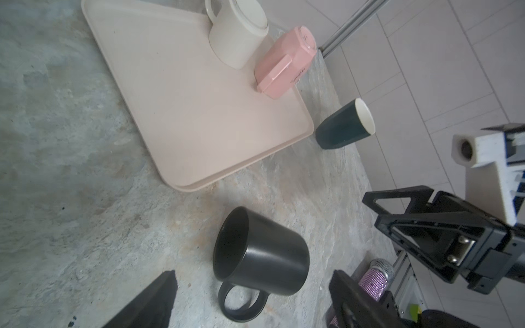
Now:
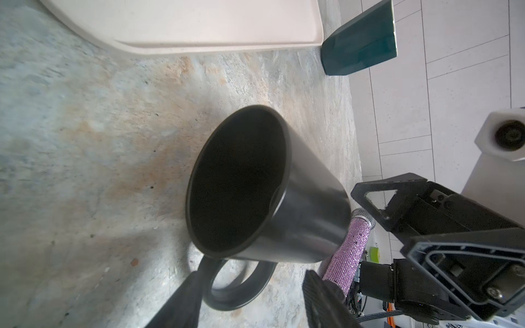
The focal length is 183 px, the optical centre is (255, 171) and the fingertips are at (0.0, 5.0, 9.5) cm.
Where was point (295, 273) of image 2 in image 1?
[297, 312]
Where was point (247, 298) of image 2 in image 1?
[249, 317]
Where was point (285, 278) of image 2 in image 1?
[286, 314]
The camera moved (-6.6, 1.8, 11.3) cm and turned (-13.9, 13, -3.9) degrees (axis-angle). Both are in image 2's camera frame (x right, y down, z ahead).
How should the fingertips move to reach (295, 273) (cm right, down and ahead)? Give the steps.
In image 1: (297, 312)
Lens distortion: small
Corrected for the turn = (297, 312) rotated by (13.9, -13, 3.9) degrees = (245, 250)
Parallax in x = 245 - 295 = -50 px
Pixels from centre = 245 - 255 = -10 px
Depth = (focal length * move right - pixels from centre * move ahead) / parallax = (183 * (-6.6) - (-10) * 11.3) / (-50) = (-1207.8 - (-113)) / (-50) = -1094.8 / (-50) = 21.9 cm
Right of the camera ~ 4.9 cm
Down from the camera ~ 11.3 cm
Offset = (right, down, depth) - fingertips = (4.9, 11.3, 21.9) - (0.0, 5.0, 9.5) = (4.9, 6.3, 12.4) cm
Between the fingers? no
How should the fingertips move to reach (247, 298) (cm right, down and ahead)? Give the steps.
In image 1: (249, 317)
Lens distortion: small
Corrected for the turn = (249, 317) rotated by (13.9, -13, 3.9) degrees = (203, 257)
Parallax in x = 203 - 247 = -44 px
Pixels from centre = 203 - 255 = -52 px
Depth = (focal length * move right - pixels from centre * move ahead) / parallax = (183 * (-6.6) - (-52) * 11.3) / (-44) = (-1207.8 - (-587.6)) / (-44) = -620.2 / (-44) = 14.1 cm
Right of the camera ~ -0.6 cm
Down from the camera ~ 9.1 cm
Offset = (right, down, depth) - fingertips = (-0.6, 9.1, 14.1) - (0.0, 5.0, 9.5) = (-0.6, 4.1, 4.6) cm
Between the fingers? no
